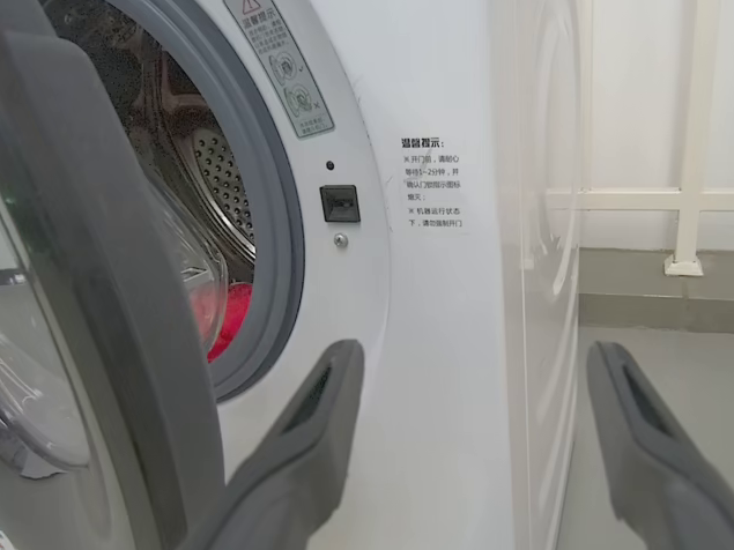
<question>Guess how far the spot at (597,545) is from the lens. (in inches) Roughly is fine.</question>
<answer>Its depth is about 25 in.</answer>
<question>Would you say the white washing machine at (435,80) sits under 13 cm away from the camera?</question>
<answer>No.</answer>
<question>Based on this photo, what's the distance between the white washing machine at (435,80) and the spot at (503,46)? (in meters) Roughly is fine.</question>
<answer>Looks like 0.04 m.</answer>
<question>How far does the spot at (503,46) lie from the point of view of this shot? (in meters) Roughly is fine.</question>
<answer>Estimated at 0.28 m.</answer>
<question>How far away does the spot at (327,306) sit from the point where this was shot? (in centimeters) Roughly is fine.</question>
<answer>Looks like 38 cm.</answer>
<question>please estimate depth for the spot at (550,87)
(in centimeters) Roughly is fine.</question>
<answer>I'd say 41 cm.</answer>
